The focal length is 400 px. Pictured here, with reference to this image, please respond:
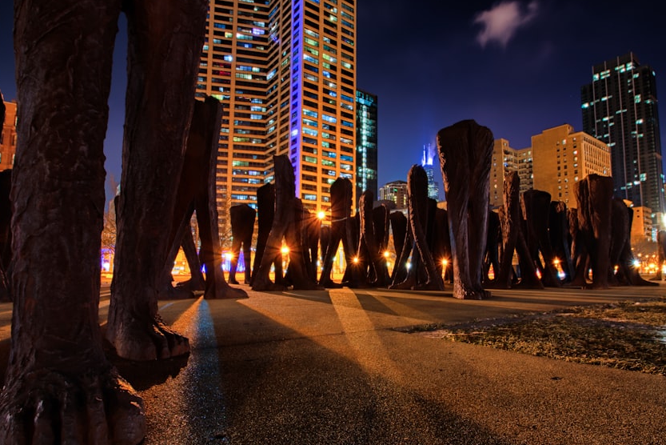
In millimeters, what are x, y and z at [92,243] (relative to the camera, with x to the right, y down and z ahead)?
(-1027, 93, 1754)

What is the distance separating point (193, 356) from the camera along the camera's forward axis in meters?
2.93

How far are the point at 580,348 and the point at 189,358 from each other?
3029mm

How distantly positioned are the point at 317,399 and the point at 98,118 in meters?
1.62

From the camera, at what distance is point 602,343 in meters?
3.35

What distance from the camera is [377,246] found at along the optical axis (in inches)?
626

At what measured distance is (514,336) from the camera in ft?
12.1

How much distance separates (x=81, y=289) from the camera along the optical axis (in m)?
1.68

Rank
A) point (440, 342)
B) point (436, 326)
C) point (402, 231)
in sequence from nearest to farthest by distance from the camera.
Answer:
point (440, 342), point (436, 326), point (402, 231)

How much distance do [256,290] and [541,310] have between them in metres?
7.80

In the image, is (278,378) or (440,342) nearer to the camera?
(278,378)

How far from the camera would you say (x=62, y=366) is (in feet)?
5.12

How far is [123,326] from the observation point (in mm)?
2938

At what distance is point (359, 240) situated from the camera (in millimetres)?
15535

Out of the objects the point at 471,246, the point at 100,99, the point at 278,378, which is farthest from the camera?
the point at 471,246

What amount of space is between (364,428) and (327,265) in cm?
1337

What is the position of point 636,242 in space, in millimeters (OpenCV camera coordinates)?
(50220, 3280, 63920)

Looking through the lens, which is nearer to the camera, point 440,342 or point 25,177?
point 25,177

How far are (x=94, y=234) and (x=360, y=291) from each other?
419 inches

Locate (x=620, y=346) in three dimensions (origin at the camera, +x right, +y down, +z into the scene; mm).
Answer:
(2433, 1048, 3256)

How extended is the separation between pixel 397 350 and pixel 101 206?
7.45 feet

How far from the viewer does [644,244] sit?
58.4 metres

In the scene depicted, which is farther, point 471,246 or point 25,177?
point 471,246
